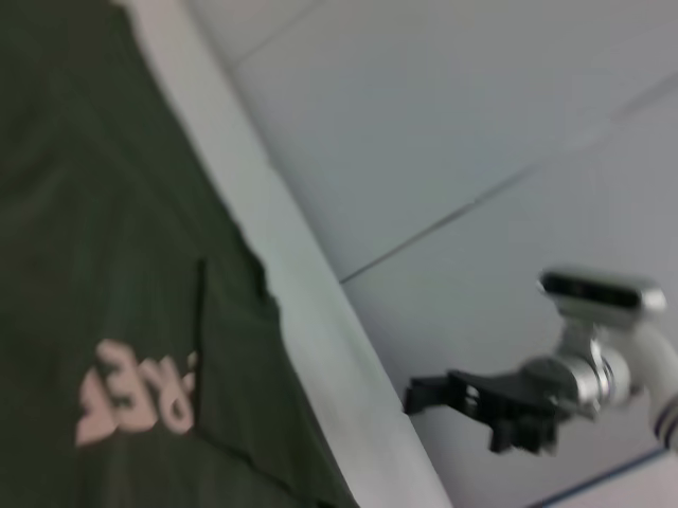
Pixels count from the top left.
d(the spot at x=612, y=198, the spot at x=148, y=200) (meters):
0.591
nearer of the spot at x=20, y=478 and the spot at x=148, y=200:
spot at x=20, y=478
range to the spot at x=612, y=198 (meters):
0.829
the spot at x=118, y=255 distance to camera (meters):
0.435
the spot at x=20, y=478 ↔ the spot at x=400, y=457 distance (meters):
0.525
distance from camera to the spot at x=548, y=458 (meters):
0.840
